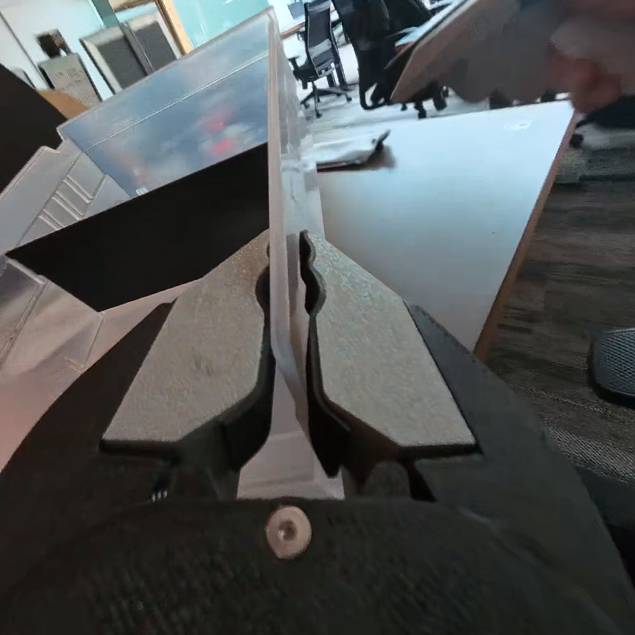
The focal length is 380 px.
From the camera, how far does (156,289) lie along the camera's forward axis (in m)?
0.269

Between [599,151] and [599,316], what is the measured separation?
109.9cm

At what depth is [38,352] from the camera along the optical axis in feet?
0.789

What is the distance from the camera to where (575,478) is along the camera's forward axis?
67 millimetres

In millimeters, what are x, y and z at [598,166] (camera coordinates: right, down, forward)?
(1233, -683, 1700)

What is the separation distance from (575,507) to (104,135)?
0.378 metres

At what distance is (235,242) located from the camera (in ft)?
0.775

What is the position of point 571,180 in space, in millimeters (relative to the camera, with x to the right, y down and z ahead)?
(1102, -616, 1681)

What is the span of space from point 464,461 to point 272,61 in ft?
0.655

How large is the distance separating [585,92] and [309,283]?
20.8cm

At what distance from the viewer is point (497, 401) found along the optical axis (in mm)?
77

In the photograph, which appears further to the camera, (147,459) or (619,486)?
(619,486)

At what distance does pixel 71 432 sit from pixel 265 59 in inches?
11.48

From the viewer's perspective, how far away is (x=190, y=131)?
30.4 cm

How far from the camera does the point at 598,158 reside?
174.3 centimetres

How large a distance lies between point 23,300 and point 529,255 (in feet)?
5.128

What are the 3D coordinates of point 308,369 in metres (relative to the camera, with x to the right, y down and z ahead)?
(-0.003, 0.010, 0.084)

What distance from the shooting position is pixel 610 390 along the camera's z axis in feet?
1.030

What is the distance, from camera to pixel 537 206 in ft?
1.339
